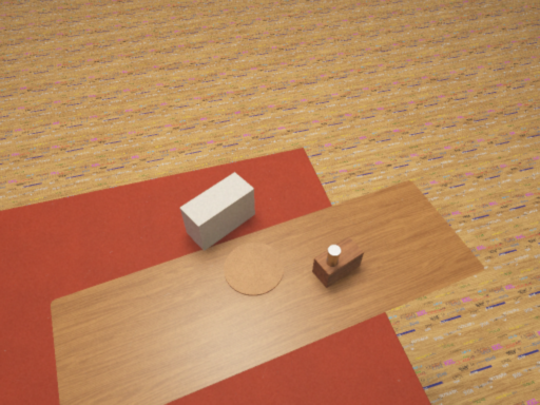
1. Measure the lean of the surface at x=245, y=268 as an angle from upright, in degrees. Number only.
90
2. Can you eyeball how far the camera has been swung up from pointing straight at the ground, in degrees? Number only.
39
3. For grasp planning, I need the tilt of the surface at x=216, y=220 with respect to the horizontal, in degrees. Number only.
89
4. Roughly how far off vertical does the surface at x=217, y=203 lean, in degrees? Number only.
90
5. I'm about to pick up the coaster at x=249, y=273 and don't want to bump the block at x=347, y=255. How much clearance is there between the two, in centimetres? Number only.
4.8
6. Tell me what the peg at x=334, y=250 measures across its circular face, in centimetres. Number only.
1.9
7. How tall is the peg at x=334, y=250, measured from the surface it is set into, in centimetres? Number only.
3.5
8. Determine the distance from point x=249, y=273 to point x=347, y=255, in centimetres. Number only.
16.6
